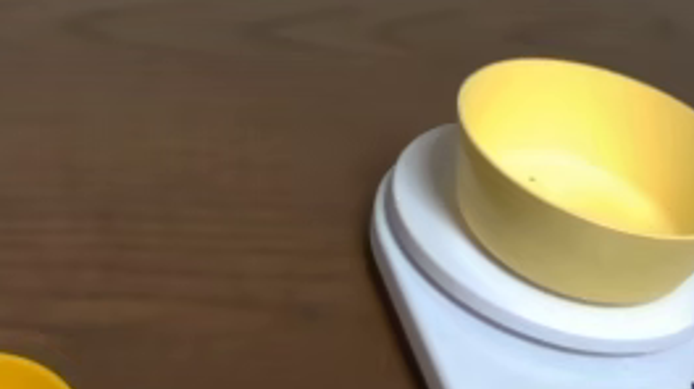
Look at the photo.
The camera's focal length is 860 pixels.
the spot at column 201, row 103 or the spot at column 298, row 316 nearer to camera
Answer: The spot at column 298, row 316
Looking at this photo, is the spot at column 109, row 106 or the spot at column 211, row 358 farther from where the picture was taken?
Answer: The spot at column 109, row 106
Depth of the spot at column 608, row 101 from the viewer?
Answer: 37.9 centimeters
